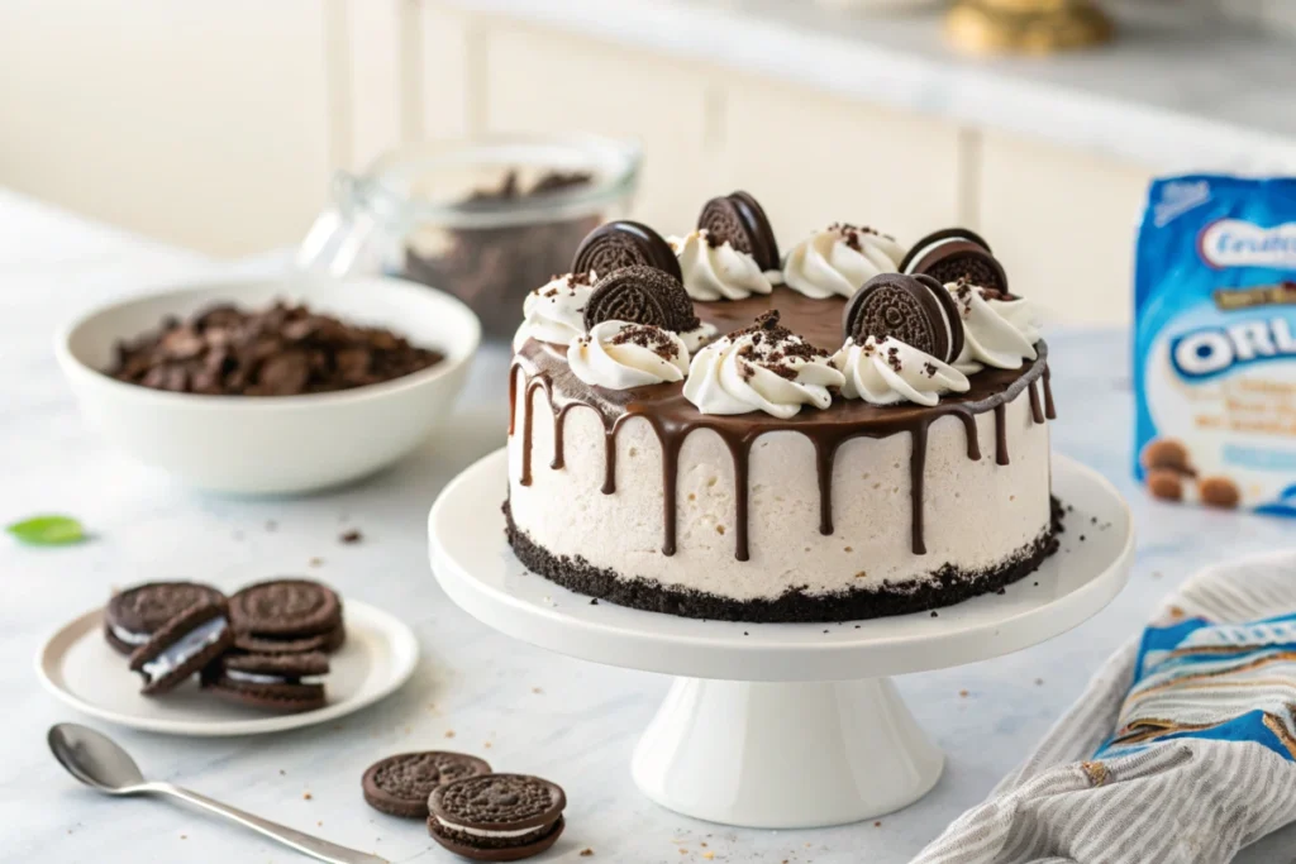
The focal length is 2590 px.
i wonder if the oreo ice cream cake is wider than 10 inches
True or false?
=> False
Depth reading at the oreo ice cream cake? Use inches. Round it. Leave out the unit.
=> 35
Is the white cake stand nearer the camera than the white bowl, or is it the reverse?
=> white cake stand
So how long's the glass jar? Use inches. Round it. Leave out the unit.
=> 7
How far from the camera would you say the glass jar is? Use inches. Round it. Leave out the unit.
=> 53
